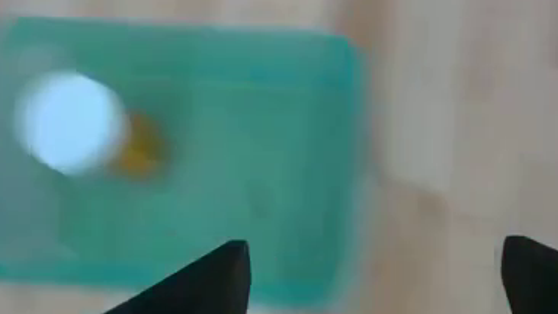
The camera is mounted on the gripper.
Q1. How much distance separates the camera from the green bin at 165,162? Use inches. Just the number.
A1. 11.8

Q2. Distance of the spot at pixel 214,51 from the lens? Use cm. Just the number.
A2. 29.2

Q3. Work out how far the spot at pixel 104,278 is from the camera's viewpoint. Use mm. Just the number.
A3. 294

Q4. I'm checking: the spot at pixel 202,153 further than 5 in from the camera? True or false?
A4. True.

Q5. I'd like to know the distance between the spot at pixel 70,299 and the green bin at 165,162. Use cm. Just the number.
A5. 9.6

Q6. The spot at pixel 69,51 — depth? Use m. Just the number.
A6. 0.276

